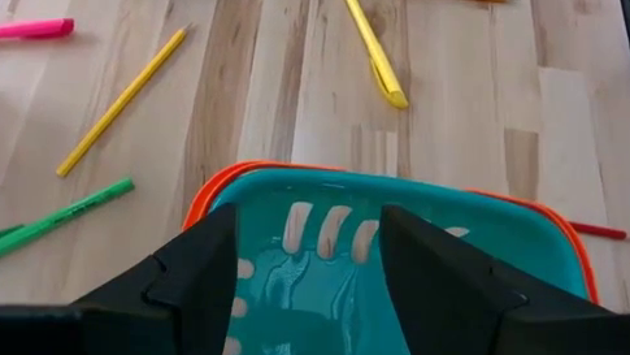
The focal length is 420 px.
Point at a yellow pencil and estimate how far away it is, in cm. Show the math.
Position in the image: (152, 68)
Endpoints: (59, 174), (187, 26)
Span in pixels = sqrt((187 - 59)**2 + (174 - 26)**2) = 196 px
Physical span ~ 16.9 cm
Depth = focal length * physical span / span in pixels = 420 * 16.9 / 196 = 36.2 cm
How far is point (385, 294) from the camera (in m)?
0.316
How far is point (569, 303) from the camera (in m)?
0.060
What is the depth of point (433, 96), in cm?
37.7
